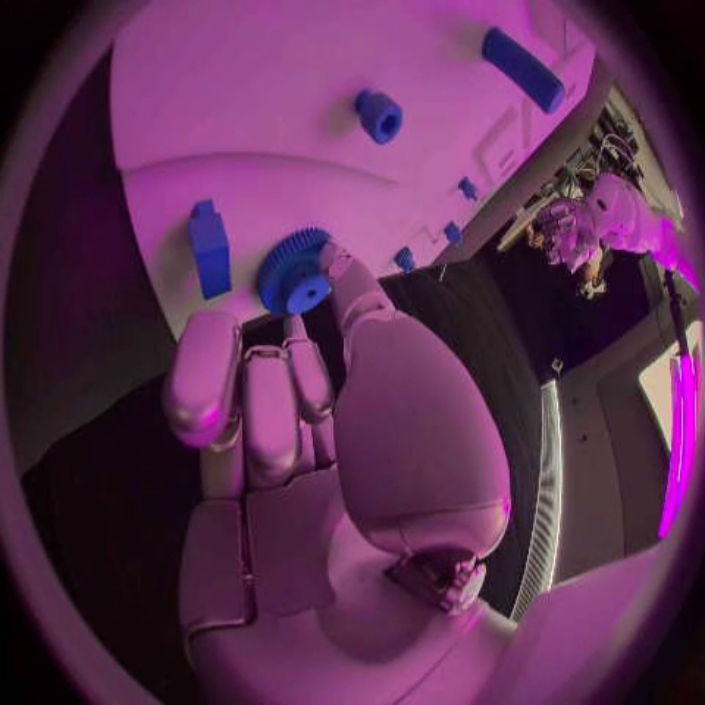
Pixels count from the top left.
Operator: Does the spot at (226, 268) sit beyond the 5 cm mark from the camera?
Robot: Yes.
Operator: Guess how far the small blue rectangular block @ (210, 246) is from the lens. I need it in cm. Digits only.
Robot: 5.3
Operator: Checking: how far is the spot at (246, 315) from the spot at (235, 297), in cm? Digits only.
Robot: 2.5
